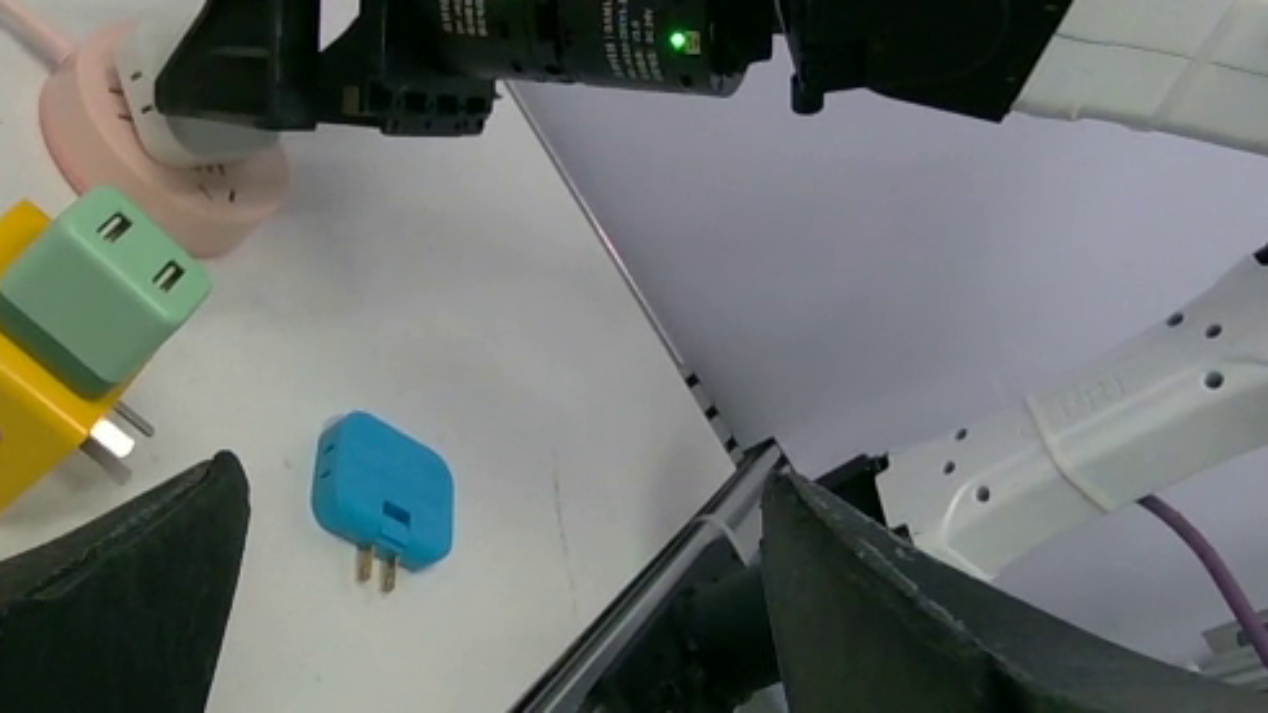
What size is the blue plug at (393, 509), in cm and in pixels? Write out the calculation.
Real span ~ 7.3 cm
Endpoints: (333, 424), (433, 565)
Span in pixels = sqrt((433 - 333)**2 + (565 - 424)**2) = 173 px
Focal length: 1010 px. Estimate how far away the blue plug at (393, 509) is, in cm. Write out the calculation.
Depth = focal length * real span / span in pixels = 1010 * 7.3 / 173 = 42.6 cm
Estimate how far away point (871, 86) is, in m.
0.285
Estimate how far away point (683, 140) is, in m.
0.798
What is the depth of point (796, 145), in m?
0.759
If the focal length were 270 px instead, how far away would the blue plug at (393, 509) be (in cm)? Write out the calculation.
Depth = focal length * real span / span in pixels = 270 * 7.3 / 173 = 11.4 cm
